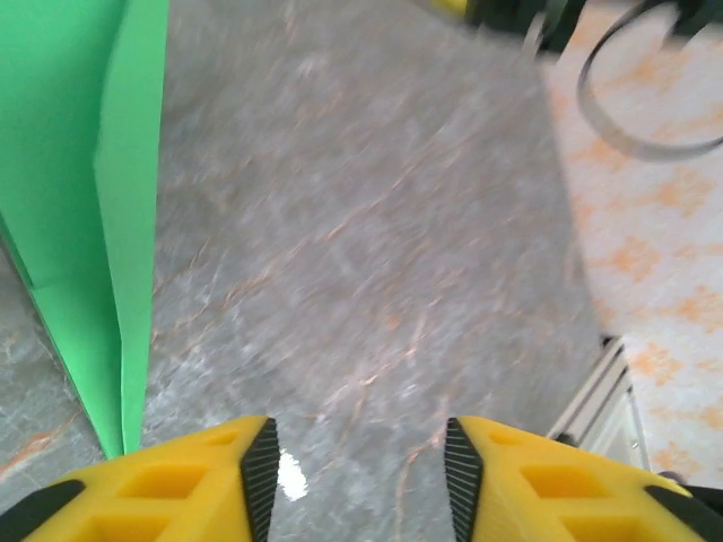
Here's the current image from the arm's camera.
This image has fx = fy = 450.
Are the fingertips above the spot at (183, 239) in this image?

No.

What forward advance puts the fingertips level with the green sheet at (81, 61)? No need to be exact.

Something like 114 mm.

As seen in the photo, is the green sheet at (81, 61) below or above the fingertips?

The green sheet at (81, 61) appears above the fingertips in the photo.

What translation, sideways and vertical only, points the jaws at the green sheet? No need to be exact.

That's 107 mm left and 71 mm up.

